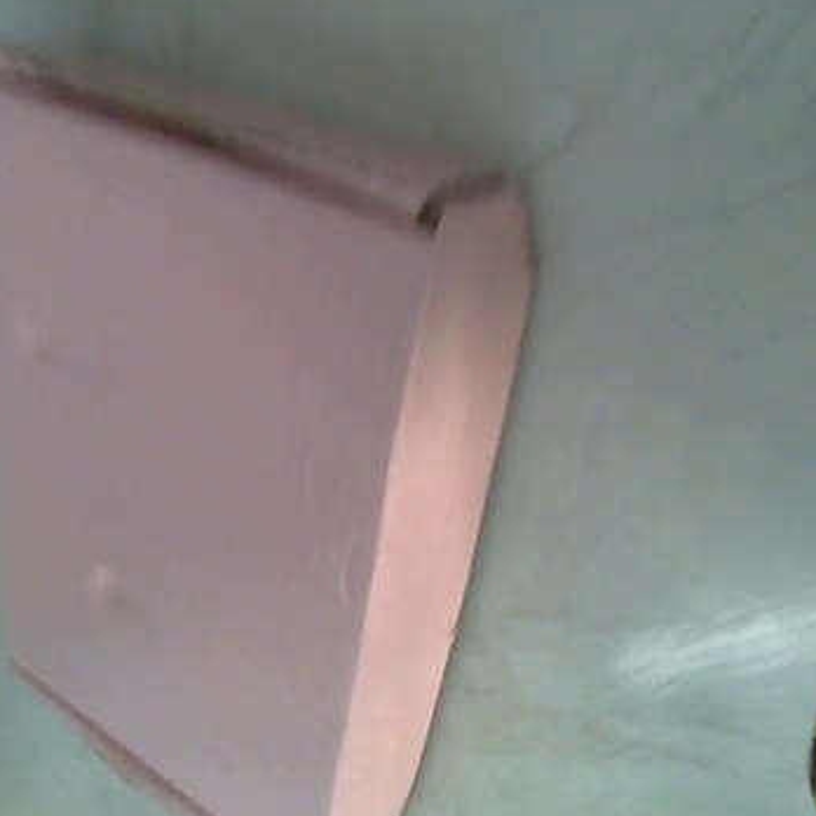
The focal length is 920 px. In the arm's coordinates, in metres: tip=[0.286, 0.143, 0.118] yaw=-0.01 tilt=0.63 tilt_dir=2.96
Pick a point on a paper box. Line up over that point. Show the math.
Paper box: at (212, 500)
Where the gripper would land: (686, 408)
Error right in the image ≈ -0.095 m
Error up in the image ≈ -0.034 m
Image right, in the arm's axes = (cos(yaw), sin(yaw)) = (cos(-0.01), sin(-0.01)) = (1.000, -0.010)
Image up, in the arm's axes = (-sin(yaw), cos(yaw)) = (0.010, 1.000)
Move = error right × image right + error up × image up = -0.095 × (1.000, -0.010) + (-0.034) × (0.010, 1.000) = (-0.095, -0.033) m
New position = tip + move = (0.286, 0.143) + (-0.095, -0.033) = (0.191, 0.110) m
Length of the move = √((-0.095)² + (-0.033)²) = 0.101 m
Lined up before moving (within 0.02 m)? 0.101 ≥ 0.02, so no
